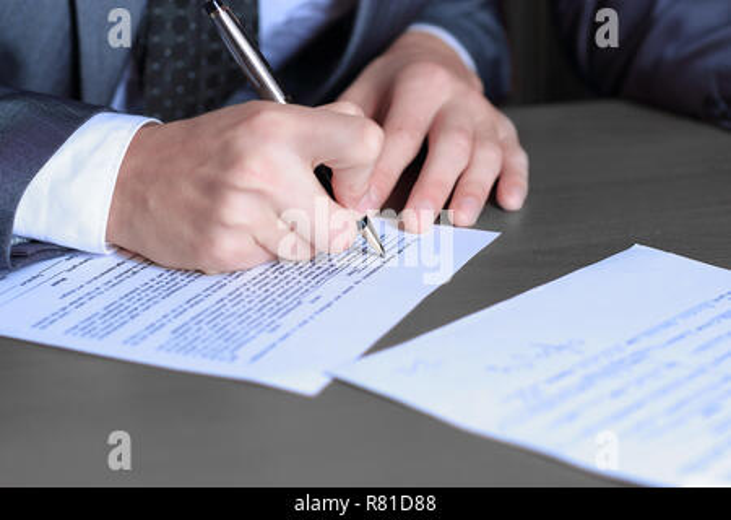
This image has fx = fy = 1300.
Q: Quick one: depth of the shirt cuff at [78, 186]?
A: 543 millimeters
